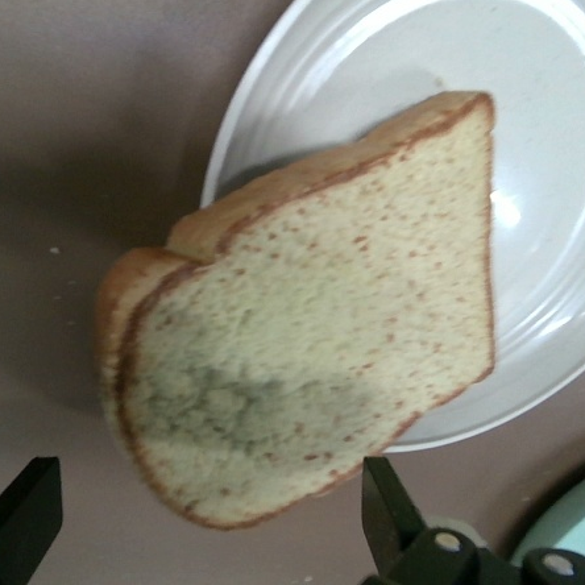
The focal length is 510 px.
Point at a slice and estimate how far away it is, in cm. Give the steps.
Location: (320, 336)
Opposite edges: (115, 429), (491, 226)
Apparent size = √((491 - 115)² + (429 - 226)²) = 427 px
Physical size ≈ 12.7 cm
Depth = focal length · physical size / apparent size = 510 · 12.7 / 427 = 15.2 cm
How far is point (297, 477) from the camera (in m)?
0.162
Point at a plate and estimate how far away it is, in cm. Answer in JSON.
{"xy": [571, 96], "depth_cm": 17.8}
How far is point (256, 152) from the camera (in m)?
0.150
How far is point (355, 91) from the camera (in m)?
0.153
